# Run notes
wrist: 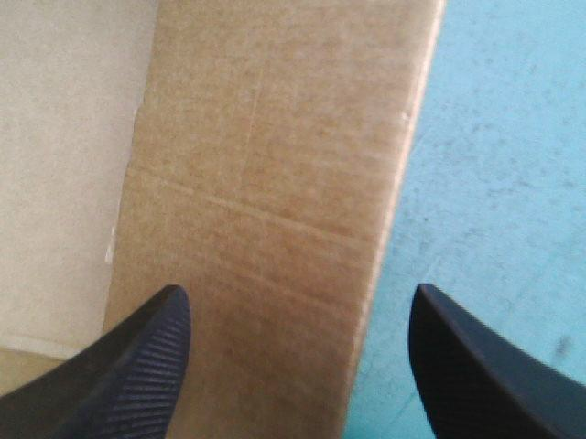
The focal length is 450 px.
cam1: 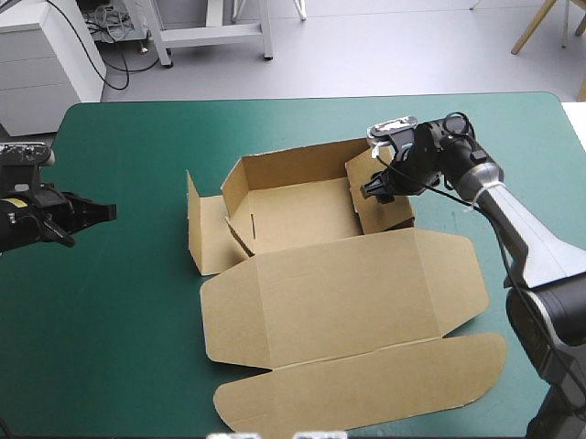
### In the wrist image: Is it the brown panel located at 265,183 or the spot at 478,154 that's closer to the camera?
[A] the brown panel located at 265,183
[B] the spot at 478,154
[A]

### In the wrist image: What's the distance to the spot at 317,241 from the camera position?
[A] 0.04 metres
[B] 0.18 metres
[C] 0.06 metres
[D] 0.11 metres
[D]

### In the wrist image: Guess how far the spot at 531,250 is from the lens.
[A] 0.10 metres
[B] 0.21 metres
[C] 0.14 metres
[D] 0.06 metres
[B]

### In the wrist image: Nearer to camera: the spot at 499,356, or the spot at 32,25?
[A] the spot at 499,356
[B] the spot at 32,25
[A]

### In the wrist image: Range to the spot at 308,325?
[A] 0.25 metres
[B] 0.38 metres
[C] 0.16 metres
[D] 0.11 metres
[D]

